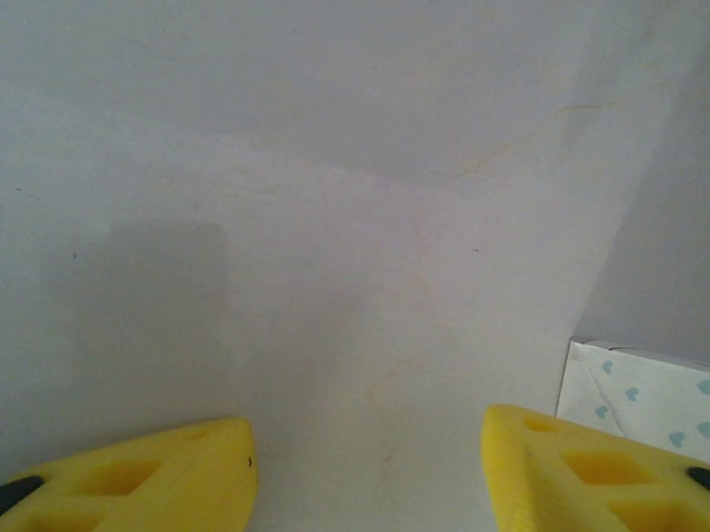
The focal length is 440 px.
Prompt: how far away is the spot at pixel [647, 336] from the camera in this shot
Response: 139 millimeters.

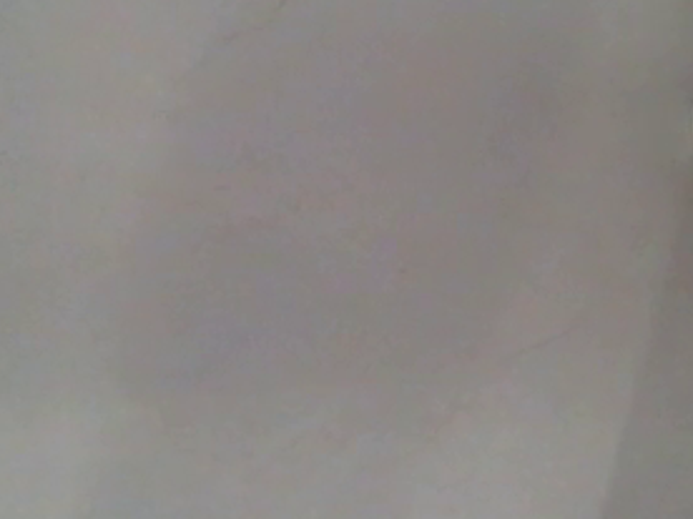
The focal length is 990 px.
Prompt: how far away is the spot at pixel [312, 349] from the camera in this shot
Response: 315 millimeters.

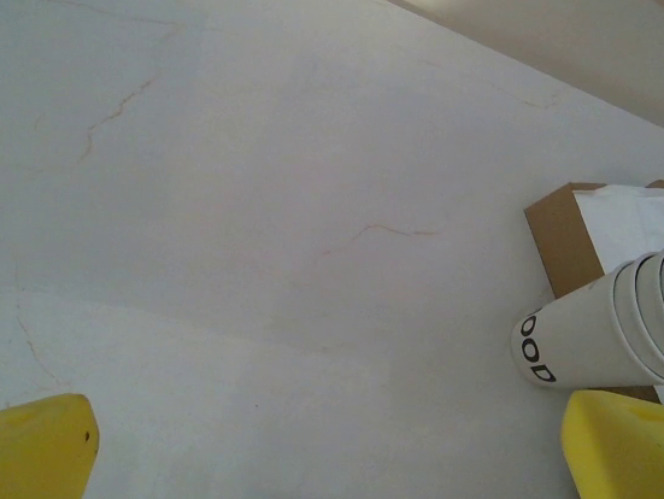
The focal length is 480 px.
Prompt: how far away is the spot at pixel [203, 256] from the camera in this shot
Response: 328 millimeters.

